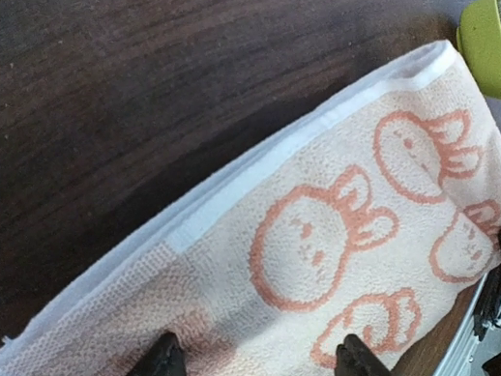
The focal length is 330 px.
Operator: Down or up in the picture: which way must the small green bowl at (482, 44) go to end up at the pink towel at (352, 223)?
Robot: down
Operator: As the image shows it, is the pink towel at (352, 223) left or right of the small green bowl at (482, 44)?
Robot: left
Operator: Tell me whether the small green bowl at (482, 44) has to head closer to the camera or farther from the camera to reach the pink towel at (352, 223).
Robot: closer
